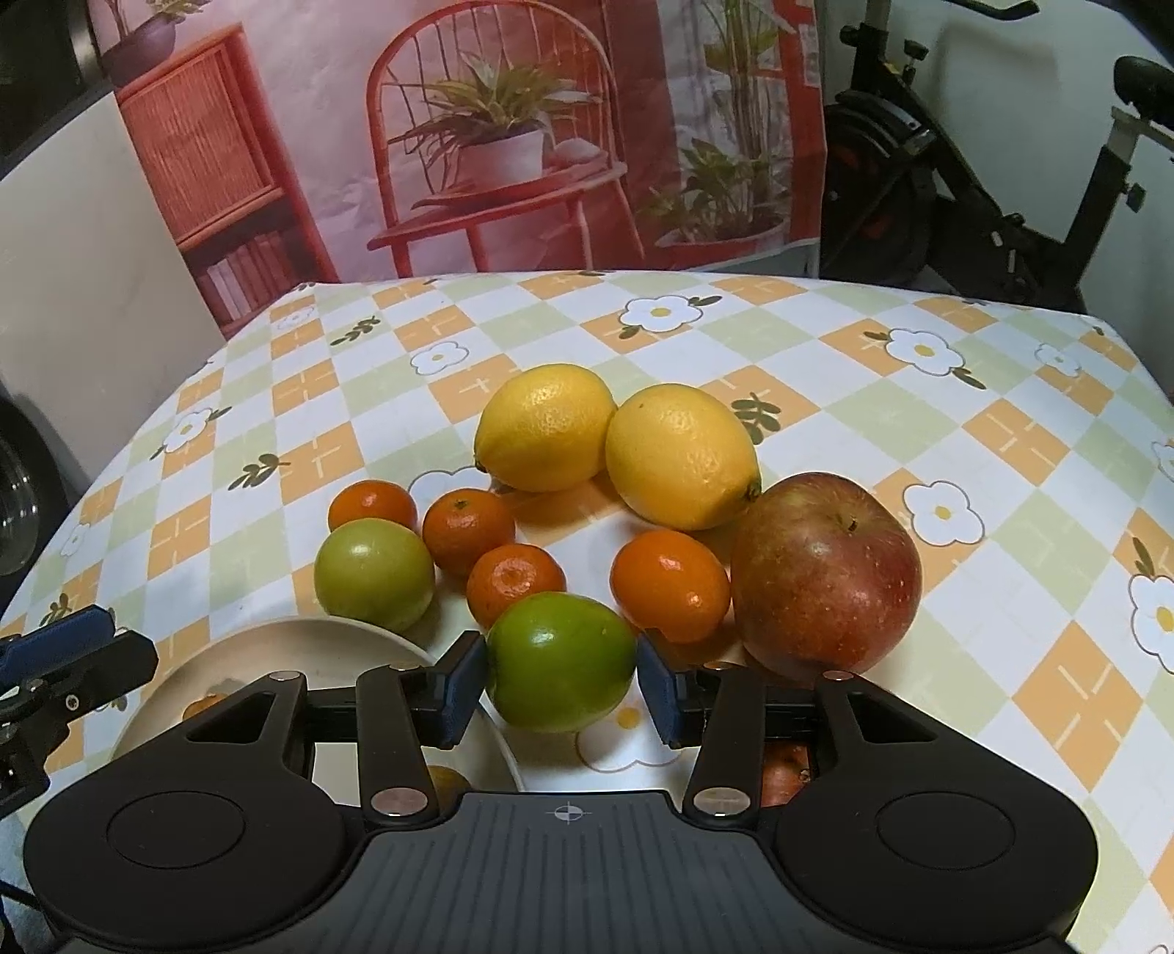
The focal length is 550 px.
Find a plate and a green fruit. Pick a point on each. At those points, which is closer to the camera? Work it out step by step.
Plate: at (332, 650), depth ≈ 19.3 cm
Green fruit: at (560, 650), depth ≈ 13.3 cm
Compare the depths: 13.3 < 19.3
Closer: green fruit
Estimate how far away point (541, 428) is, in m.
0.224
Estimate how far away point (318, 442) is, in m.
0.326
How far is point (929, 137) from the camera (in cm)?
71.7
